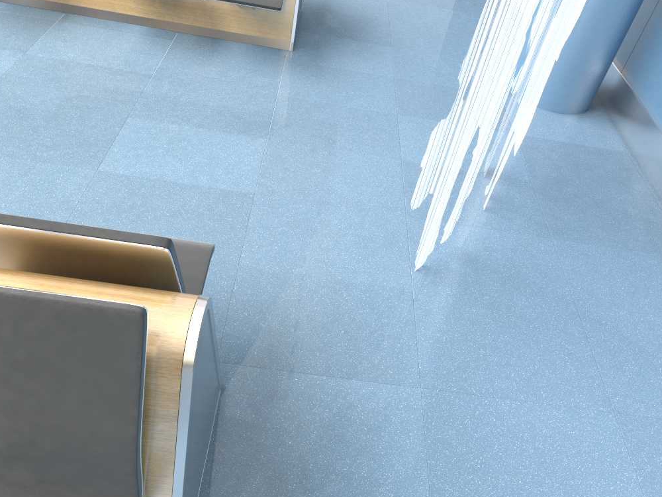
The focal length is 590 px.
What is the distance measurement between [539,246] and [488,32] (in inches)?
52.9

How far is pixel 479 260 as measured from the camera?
270cm

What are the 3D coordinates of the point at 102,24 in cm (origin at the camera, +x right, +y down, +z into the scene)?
(-149, -146, 384)

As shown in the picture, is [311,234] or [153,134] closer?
[311,234]

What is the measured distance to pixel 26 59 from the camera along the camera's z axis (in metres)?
3.37

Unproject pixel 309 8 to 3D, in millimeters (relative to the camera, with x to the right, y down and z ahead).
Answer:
(-169, -1879, 4606)

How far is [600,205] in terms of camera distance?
3198mm

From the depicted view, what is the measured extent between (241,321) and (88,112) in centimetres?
160

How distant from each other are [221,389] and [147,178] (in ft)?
3.98

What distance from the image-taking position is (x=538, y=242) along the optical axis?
9.40 ft

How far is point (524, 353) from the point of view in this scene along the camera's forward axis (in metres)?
2.32

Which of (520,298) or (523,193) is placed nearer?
(520,298)

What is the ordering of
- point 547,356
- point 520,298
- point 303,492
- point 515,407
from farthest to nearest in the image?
1. point 520,298
2. point 547,356
3. point 515,407
4. point 303,492

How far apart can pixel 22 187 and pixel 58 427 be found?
5.81 feet

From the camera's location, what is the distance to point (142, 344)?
42.4 inches

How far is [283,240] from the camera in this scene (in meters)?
2.59

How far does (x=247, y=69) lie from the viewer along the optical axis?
3.70 metres

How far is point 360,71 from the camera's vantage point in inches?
155

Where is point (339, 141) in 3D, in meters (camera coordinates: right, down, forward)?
(0.05, -0.59, 3.26)

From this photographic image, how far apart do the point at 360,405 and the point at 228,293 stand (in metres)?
0.68

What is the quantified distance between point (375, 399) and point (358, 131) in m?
1.77

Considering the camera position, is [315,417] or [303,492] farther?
[315,417]

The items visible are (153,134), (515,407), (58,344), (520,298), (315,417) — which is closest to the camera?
(58,344)
